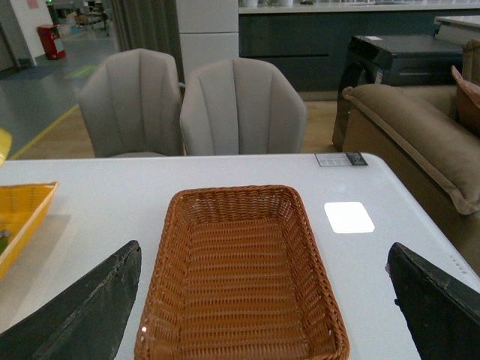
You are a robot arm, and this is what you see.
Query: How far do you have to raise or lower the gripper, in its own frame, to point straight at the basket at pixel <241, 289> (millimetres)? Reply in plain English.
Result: 300 mm down relative to the gripper axis.
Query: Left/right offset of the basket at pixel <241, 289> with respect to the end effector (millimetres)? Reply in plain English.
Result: Best guess: 7 mm left.
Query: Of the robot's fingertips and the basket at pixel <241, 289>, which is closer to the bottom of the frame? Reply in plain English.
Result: The basket at pixel <241, 289> is nearer the bottom of the frame than the robot's fingertips.
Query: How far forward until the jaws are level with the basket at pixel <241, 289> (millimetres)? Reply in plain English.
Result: 239 mm from the fingertips.
